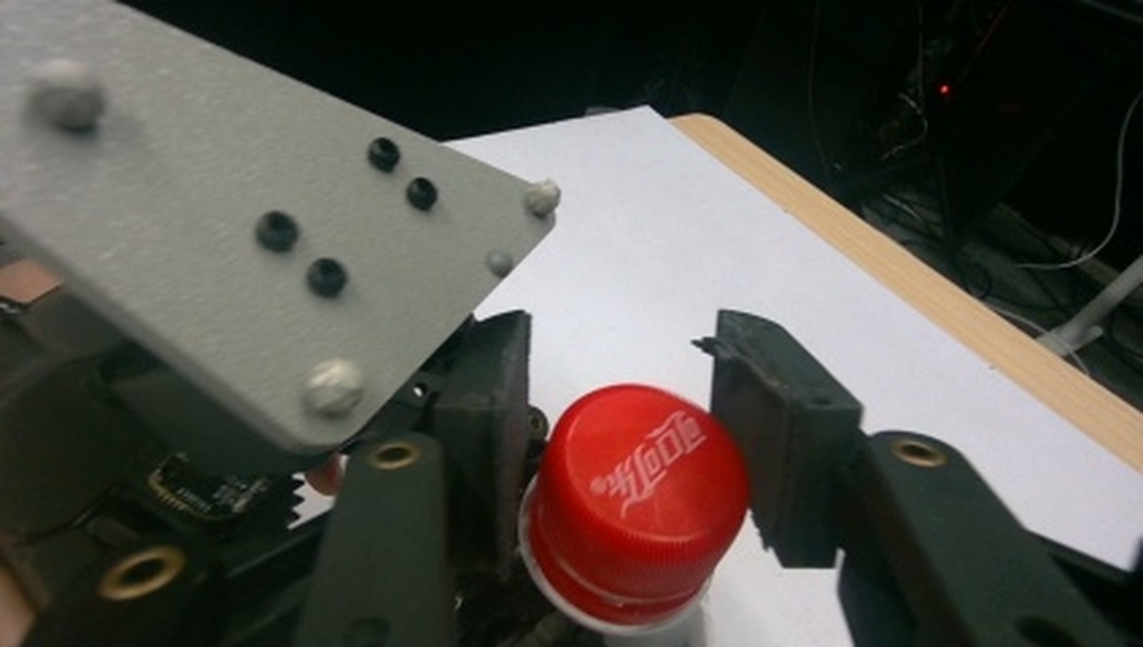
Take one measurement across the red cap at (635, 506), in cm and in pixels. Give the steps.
True size ≈ 2.9 cm
Edge pixels: (546, 453), (719, 557)
Apparent size = √((719 - 546)² + (557 - 453)²) = 202 px
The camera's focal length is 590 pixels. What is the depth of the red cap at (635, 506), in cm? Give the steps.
Depth = focal length × true size / apparent size = 590 × 2.9 / 202 = 8.5 cm
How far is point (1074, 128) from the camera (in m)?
1.599
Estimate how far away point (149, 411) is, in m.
0.066
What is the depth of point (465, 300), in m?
0.066
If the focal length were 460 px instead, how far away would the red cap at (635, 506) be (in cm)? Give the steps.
Depth = focal length × true size / apparent size = 460 × 2.9 / 202 = 6.6 cm
